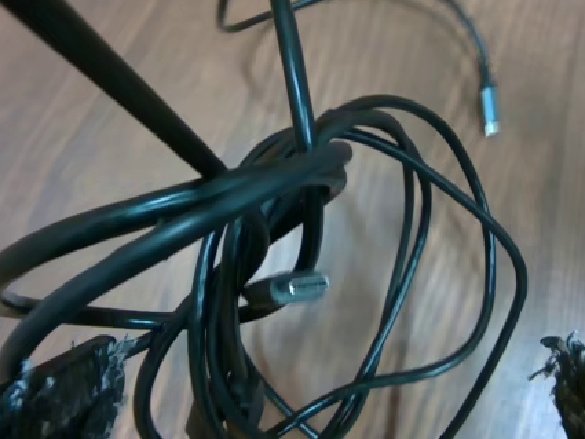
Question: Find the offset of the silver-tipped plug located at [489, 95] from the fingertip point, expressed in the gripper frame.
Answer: right: 0.091 metres / up: 0.012 metres / forward: 0.215 metres

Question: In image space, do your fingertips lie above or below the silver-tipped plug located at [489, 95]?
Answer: below

